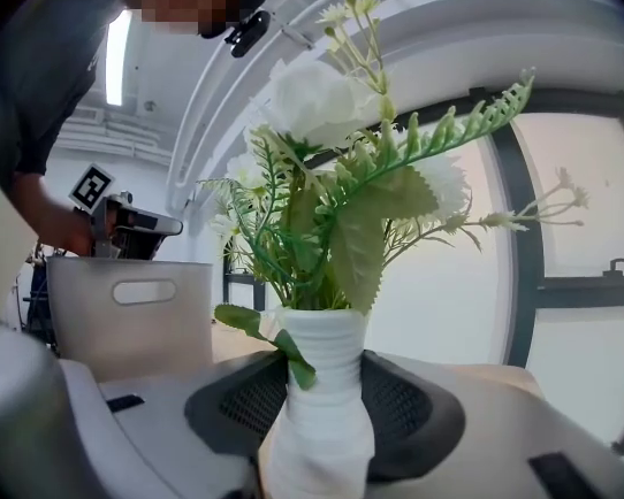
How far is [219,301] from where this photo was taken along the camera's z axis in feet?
6.561

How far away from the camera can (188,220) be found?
2.335 m

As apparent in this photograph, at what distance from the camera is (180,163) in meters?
1.401

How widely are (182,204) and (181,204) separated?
30 mm

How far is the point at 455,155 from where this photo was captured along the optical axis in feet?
1.964

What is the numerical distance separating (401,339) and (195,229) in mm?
2872

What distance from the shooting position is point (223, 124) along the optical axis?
1.039m

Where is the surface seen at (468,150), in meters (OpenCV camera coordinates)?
(0.675, -0.466, 0.557)

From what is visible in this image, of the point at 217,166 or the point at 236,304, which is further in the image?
the point at 236,304

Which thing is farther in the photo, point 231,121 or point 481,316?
point 231,121

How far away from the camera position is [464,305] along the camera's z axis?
52.6 cm

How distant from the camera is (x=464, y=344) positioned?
492 mm

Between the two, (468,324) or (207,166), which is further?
(207,166)

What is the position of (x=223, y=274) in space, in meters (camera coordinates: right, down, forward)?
(-1.112, 0.295, 2.079)

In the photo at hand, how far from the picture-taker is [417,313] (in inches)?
25.92

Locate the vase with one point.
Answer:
[319,453]

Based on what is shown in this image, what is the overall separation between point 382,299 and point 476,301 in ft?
1.362

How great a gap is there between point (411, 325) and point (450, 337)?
0.179 meters
